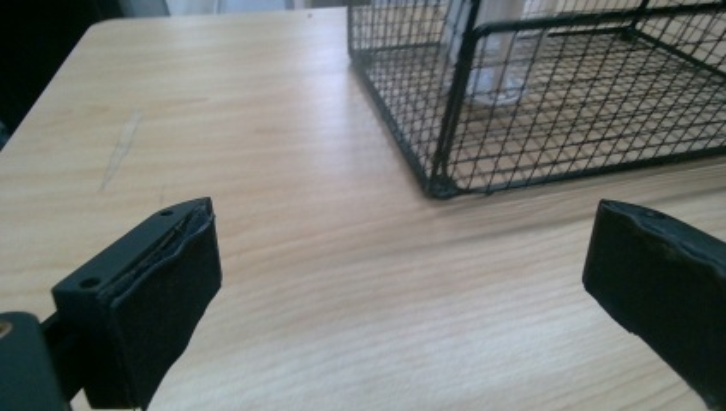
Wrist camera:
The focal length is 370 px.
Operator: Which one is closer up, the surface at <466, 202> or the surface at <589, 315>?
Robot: The surface at <589, 315>
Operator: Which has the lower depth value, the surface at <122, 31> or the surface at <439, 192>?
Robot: The surface at <439, 192>
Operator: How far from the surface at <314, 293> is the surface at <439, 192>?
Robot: 3.7 inches
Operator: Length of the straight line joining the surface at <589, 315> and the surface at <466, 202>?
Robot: 3.4 inches
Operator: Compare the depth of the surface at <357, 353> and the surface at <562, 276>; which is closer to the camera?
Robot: The surface at <357, 353>
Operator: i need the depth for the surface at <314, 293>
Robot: 7.0 inches
